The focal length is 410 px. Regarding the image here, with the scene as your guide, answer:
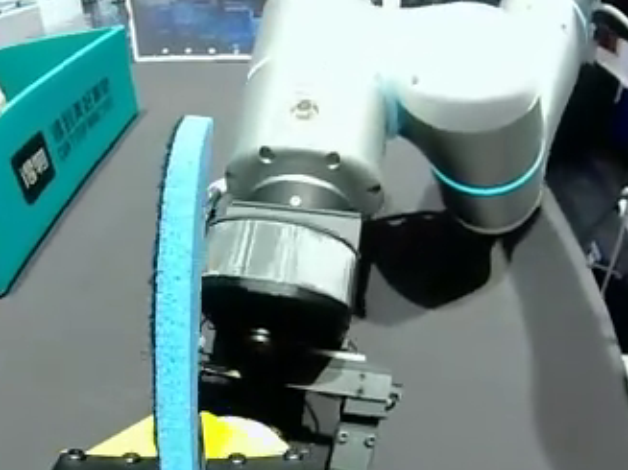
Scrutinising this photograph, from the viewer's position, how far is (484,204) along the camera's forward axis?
0.285 metres

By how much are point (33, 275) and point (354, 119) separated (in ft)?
1.014

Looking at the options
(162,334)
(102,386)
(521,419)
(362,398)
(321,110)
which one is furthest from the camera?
(521,419)

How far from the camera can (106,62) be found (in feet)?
1.396

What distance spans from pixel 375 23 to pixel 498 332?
0.262m

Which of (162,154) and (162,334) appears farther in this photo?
(162,154)

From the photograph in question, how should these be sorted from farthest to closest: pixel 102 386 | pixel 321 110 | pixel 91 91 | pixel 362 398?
pixel 91 91, pixel 102 386, pixel 321 110, pixel 362 398

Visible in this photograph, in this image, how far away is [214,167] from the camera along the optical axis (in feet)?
1.490

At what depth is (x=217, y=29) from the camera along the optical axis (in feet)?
11.349

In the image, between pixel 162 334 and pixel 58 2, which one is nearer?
pixel 162 334

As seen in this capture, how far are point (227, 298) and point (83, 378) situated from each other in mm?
189

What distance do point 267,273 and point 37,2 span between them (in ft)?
16.193

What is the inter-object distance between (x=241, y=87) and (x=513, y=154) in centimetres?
51.7

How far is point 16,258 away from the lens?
11.75 inches

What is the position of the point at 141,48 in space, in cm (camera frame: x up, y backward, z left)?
(169.8, -311.0, 142.1)

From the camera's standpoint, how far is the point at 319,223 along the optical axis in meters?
0.154

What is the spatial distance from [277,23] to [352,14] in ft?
0.170

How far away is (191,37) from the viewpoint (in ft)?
10.787

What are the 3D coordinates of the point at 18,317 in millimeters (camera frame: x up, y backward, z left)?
(-68, -272, 246)

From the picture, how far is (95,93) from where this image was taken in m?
0.411

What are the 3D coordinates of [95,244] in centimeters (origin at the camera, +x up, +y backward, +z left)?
(-0.7, -34.7, 20.6)

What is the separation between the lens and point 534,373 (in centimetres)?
29.9

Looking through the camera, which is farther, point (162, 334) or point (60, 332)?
point (60, 332)
